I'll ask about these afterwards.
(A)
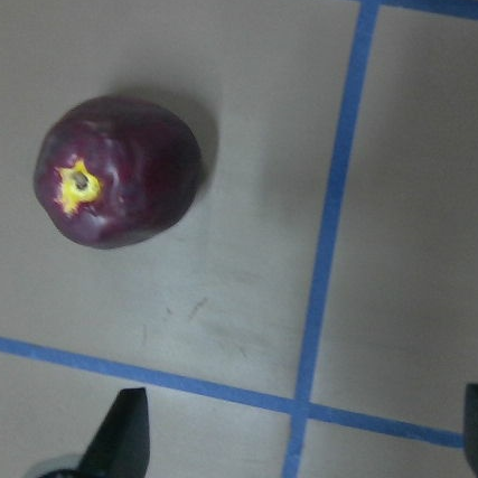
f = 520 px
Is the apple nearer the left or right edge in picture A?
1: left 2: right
1: left
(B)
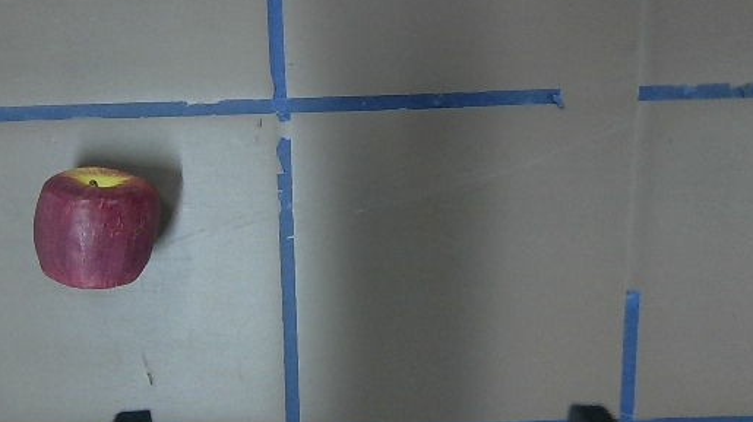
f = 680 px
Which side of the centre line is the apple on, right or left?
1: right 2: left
2: left
